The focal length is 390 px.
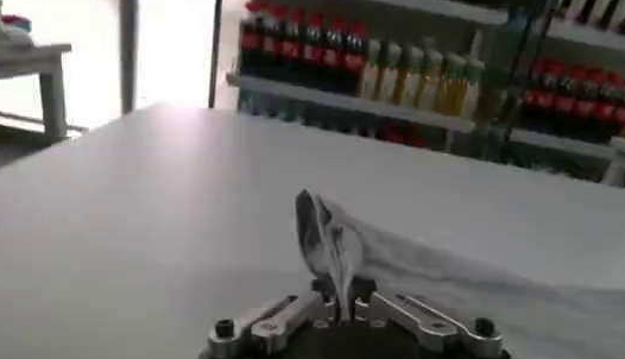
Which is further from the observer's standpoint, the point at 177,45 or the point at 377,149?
the point at 177,45

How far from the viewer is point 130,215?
32.4cm

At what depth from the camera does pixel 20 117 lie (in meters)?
2.19

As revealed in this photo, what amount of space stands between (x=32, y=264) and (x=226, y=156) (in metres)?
0.26

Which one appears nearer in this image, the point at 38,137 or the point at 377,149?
the point at 377,149

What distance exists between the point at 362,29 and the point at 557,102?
726 millimetres

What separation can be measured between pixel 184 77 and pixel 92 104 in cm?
55.3

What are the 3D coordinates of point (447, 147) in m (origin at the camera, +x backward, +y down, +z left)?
(-1.538, -0.124, -0.531)

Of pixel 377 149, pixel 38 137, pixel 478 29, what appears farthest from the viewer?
pixel 38 137

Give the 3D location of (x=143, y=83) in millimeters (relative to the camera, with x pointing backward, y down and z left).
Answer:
(-2028, -490, 867)

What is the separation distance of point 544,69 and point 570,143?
270 millimetres

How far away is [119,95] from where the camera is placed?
80.52 inches

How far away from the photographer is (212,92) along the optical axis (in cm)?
130.2

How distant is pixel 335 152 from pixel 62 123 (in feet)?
2.98

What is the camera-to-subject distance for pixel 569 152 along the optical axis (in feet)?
5.21

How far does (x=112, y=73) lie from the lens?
2.03 meters

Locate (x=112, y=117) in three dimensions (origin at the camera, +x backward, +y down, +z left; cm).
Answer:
(-210.7, -33.2, 106.7)

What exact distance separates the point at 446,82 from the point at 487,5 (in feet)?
0.93

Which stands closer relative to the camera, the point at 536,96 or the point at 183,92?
the point at 536,96

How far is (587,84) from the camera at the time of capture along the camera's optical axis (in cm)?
133.6

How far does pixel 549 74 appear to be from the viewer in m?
1.34

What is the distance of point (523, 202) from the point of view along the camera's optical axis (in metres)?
0.52

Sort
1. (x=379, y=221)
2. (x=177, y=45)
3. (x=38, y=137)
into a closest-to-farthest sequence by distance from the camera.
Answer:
(x=379, y=221) < (x=177, y=45) < (x=38, y=137)
